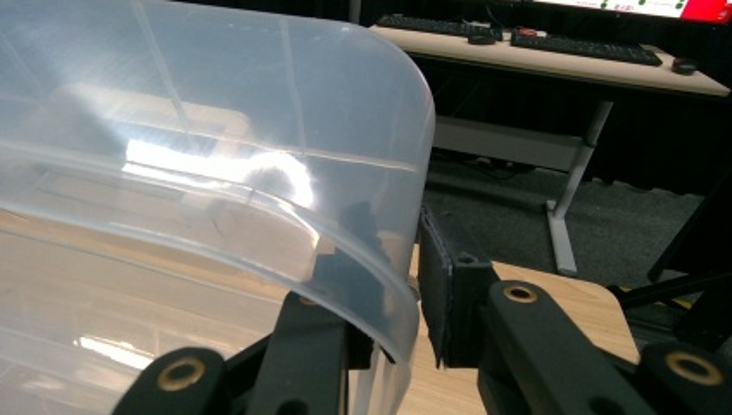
* **camera range gap pixel x=599, y=225 over pixel x=663, y=47:** 34 centimetres.
* **depth of pixel x=434, y=230:** 9 centimetres.
* **distance between pixel x=577, y=175 and pixel x=663, y=47:** 55 centimetres.
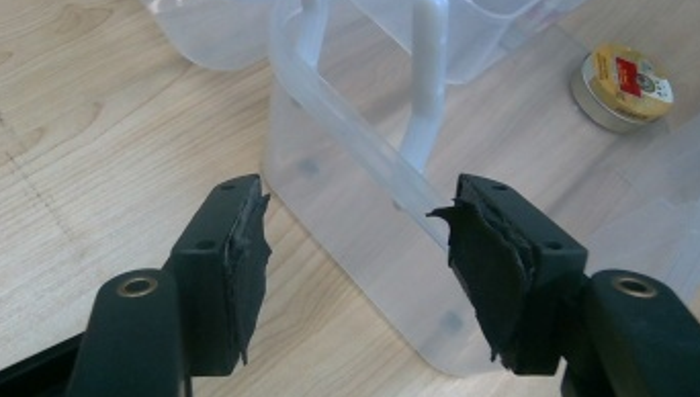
* **camera range gap pixel x=551, y=91 over pixel x=557, y=199:** 5 centimetres.
* **depth of pixel x=13, y=371:** 6 centimetres.
* **distance between pixel x=631, y=334 and pixel x=551, y=91:** 33 centimetres.
